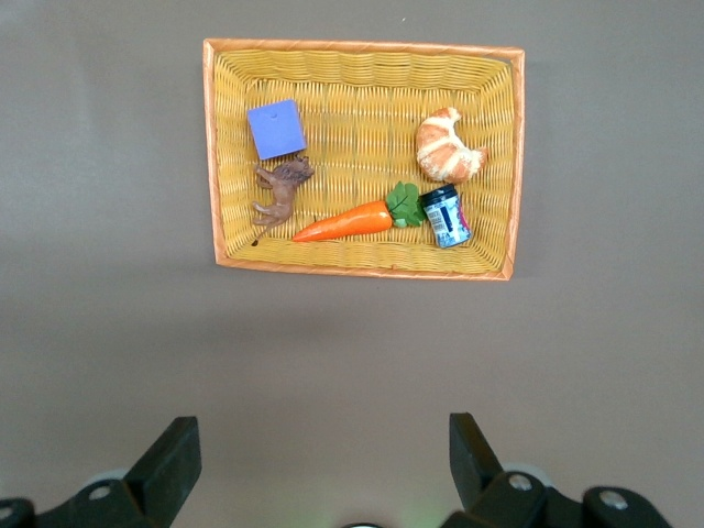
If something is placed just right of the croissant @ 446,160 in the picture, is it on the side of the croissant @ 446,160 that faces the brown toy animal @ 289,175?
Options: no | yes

no

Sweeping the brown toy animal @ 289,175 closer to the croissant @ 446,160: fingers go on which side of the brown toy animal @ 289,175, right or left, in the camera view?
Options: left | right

left

